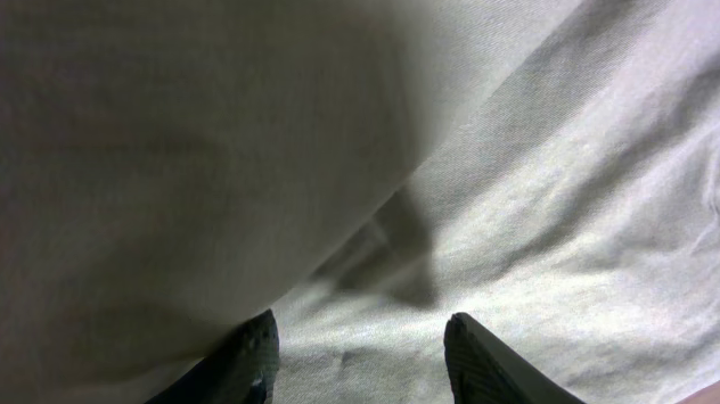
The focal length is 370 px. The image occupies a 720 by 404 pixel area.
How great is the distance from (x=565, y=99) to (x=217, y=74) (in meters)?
0.105

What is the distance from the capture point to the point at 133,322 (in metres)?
0.086

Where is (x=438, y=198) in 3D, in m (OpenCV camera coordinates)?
(0.024, -0.001, 0.112)

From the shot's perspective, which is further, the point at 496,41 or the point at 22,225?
the point at 496,41

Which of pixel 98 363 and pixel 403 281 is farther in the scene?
pixel 403 281

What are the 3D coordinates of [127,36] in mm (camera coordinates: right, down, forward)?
(-45, -32, 71)

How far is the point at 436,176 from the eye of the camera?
0.110 m

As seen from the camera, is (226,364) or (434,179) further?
(434,179)

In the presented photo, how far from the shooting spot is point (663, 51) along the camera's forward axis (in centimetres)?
13.2

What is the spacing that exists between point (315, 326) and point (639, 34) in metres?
0.143

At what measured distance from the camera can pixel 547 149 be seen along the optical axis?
122 millimetres

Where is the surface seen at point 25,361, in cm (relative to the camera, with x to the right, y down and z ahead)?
(-7.2, 3.5, 8.0)

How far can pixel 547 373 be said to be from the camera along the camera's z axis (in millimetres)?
163

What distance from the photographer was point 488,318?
0.443 ft

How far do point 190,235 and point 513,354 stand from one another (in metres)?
0.073

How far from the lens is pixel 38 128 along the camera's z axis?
0.070 metres

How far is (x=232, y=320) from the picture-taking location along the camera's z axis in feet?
0.310

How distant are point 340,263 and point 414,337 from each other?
0.133ft

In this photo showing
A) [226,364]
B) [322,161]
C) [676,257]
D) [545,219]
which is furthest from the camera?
[676,257]

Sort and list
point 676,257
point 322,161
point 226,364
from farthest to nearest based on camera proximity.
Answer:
1. point 676,257
2. point 322,161
3. point 226,364

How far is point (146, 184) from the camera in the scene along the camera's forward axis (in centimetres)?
8.1

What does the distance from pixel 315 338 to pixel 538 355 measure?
0.105 metres

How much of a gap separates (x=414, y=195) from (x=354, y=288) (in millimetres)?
32
